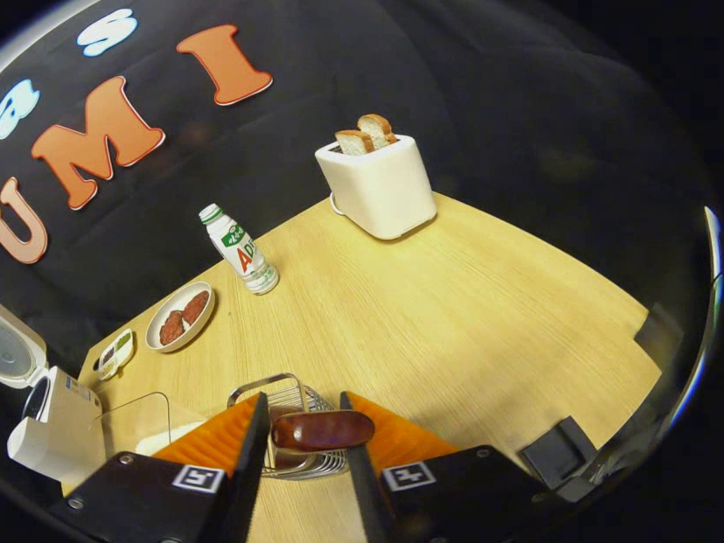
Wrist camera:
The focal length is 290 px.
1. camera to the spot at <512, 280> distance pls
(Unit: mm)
About 308 mm.
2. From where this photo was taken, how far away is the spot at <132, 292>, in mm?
About 667 mm.
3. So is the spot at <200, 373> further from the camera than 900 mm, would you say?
No.
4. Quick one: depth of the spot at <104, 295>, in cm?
About 62 cm.
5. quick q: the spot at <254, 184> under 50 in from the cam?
Yes.
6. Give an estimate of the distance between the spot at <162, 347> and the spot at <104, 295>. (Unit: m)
About 0.49 m.
